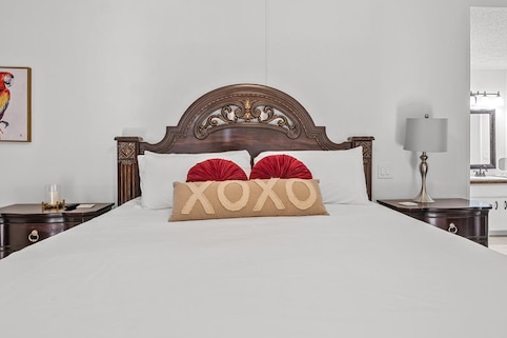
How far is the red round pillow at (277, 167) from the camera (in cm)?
271.9
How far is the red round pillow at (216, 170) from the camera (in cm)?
263.7
